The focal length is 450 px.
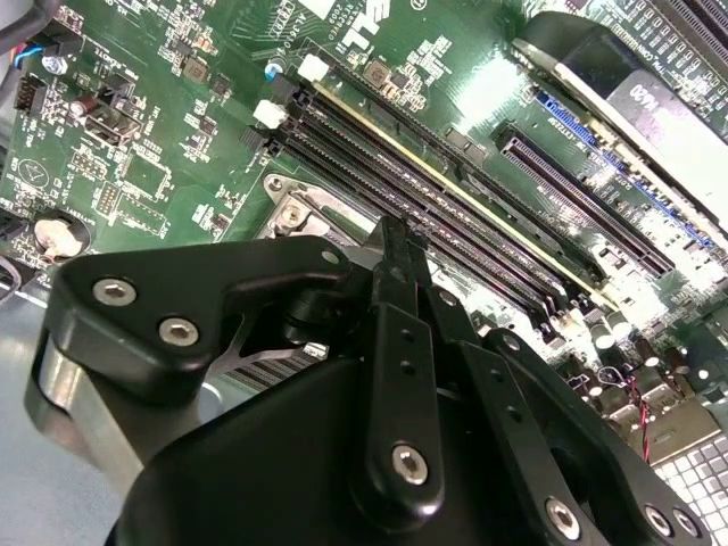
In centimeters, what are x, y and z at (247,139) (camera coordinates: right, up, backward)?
(-3.9, 4.5, -15.2)

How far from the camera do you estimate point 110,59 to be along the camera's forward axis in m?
0.159

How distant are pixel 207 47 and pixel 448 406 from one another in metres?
0.140

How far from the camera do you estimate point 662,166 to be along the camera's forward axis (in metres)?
0.095

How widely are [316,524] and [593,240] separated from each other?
0.168 metres

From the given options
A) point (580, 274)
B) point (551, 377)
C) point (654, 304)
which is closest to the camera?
point (551, 377)

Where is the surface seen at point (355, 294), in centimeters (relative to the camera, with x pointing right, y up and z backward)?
(-0.2, -0.6, -11.3)

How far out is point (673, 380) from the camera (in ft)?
0.705

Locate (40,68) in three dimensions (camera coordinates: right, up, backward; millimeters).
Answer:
(-117, 73, -162)

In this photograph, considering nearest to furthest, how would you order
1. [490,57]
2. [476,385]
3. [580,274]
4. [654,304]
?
[476,385]
[490,57]
[580,274]
[654,304]

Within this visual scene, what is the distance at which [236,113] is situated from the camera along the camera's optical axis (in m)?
0.166

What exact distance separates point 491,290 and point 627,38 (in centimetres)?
10.4

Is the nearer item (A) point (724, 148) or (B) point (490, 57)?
(A) point (724, 148)

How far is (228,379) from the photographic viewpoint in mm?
245

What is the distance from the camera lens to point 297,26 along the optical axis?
14.8 cm

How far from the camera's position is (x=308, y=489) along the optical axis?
2.41 inches

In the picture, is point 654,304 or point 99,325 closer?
point 99,325

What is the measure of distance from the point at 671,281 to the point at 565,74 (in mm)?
145

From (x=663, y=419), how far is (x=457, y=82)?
185 millimetres

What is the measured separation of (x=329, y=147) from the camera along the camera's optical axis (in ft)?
0.546

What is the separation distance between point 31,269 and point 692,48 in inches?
11.16

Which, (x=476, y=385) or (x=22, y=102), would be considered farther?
(x=22, y=102)

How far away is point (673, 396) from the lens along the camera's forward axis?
0.209m
